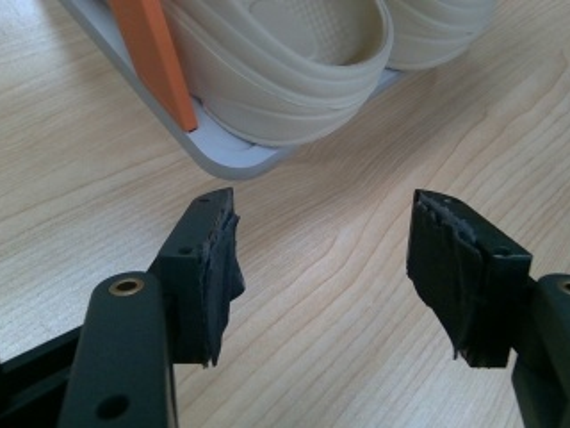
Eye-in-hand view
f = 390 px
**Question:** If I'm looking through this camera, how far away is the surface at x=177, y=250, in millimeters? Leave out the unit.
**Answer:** 75

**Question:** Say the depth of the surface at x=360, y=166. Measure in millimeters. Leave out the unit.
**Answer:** 215

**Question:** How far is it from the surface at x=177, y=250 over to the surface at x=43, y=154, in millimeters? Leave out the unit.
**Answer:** 128

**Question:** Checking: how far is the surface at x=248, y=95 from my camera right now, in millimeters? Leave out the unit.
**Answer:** 161

